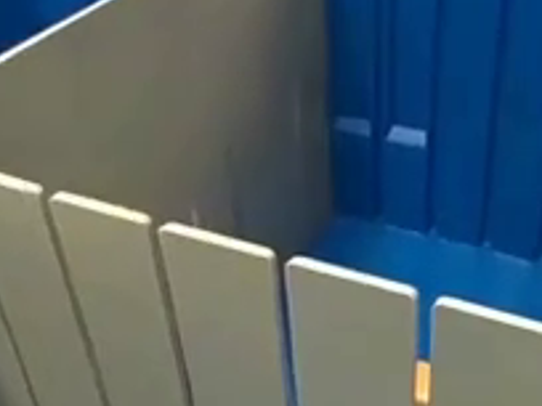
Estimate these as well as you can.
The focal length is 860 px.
The distance from the camera to pixel [516, 237] exceeds that to pixel [128, 88] by 11.5 centimetres.
The camera is separated from pixel [136, 102] by 26.4 centimetres.
Looking through the camera, pixel [460, 242] is about 38.9 centimetres away.
Pixel [288, 30] and pixel [115, 340] differ in depth, and the closer of them is pixel [115, 340].
The camera's distance to pixel [189, 51] comes out to 28.5 centimetres.
The estimated distance from pixel [136, 102] to pixel [189, 51] is 3.1 centimetres.
